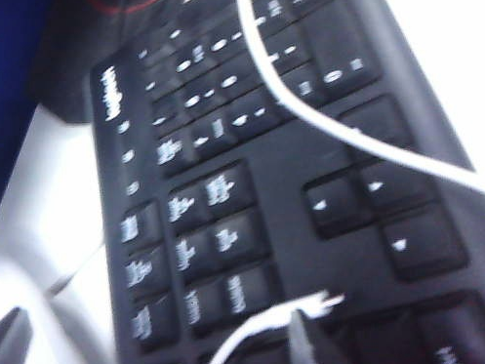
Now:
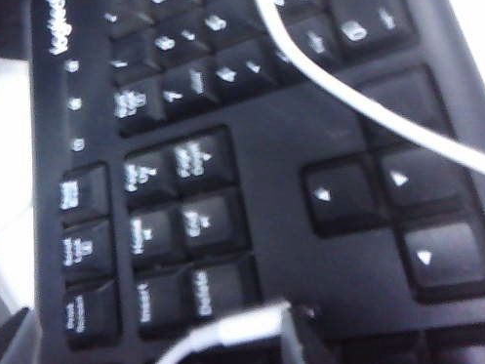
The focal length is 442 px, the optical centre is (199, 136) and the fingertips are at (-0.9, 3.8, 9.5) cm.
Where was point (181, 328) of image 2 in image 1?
[222, 325]
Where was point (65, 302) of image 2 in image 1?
[134, 315]
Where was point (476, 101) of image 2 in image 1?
[433, 118]
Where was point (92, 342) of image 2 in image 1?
[158, 344]
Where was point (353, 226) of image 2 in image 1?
[346, 228]
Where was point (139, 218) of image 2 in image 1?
[184, 240]
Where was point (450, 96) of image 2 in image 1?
[410, 117]
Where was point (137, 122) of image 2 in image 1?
[175, 164]
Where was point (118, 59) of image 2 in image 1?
[158, 116]
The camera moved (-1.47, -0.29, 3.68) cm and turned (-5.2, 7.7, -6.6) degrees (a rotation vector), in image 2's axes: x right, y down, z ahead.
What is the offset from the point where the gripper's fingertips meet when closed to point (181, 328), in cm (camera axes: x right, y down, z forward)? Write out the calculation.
Same point in image 1: (222, 325)
Lens distortion: small
Corrected for the turn = (222, 325) rotated by (5.2, -7.7, 6.6) degrees = (144, 278)
Disparity in y = 278 − 328 = -50 px
Pixels from centre = 278 − 136 = 142 px
Depth = (focal length × move down − pixels from centre × move ahead) ÷ disparity = (442 × (-0.29) − 142 × 3.68) ÷ (-50) = (-128.18 − 522.56) ÷ (-50) = -650.74 ÷ (-50) = 13.0 cm
Right of the camera = (x − centre x) × depth ÷ focal length = (181 − 199) × 13.0 ÷ 442 = -0.5 cm
Down from the camera = (y − centre y) × depth ÷ focal length = (328 − 136) × 13.0 ÷ 442 = 5.6 cm
Offset = (right, down, depth) − fingertips = (-0.5, 5.6, 13.0) − (-0.9, 3.8, 9.5) = (0.4, 1.8, 3.5) cm
Would the fingertips close on that exact spot? no
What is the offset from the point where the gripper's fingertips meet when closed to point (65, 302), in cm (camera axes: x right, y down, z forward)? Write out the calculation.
Same point in image 1: (134, 315)
Lens distortion: small
Corrected for the turn = (134, 315) rotated by (5.2, -7.7, 6.6) degrees = (57, 263)
Disparity in y = 263 − 302 = -39 px
Pixels from centre = 263 − 136 = 127 px
Depth = (focal length × move down − pixels from centre × move ahead) ÷ disparity = (442 × (-0.29) − 127 × 3.68) ÷ (-39) = (-128.18 − 467.36) ÷ (-39) = -595.54 ÷ (-39) = 15.3 cm
Right of the camera = (x − centre x) × depth ÷ focal length = (65 − 199) × 15.3 ÷ 442 = -4.6 cm
Down from the camera = (y − centre y) × depth ÷ focal length = (302 − 136) × 15.3 ÷ 442 = 5.7 cm
Offset = (right, down, depth) − fingertips = (-4.6, 5.7, 15.3) − (-0.9, 3.8, 9.5) = (-3.7, 1.9, 5.8) cm
Would the fingertips close on that exact spot? no
